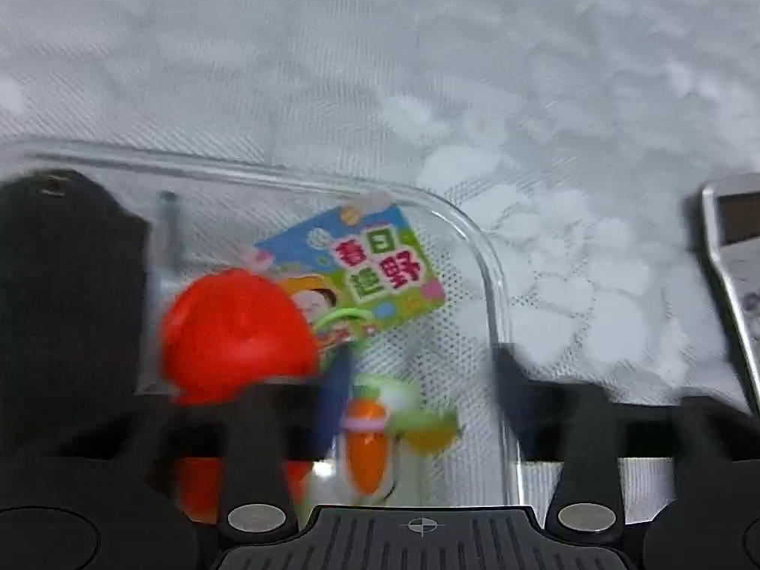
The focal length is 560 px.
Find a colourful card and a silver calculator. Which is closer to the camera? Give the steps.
Colourful card: pixel (355, 254), depth ≈ 18.8 cm
Silver calculator: pixel (759, 257), depth ≈ 31.7 cm
Compare the depths: 18.8 < 31.7
Closer to the camera: colourful card
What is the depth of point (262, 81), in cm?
25.0
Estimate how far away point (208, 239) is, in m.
0.208
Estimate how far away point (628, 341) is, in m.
0.268
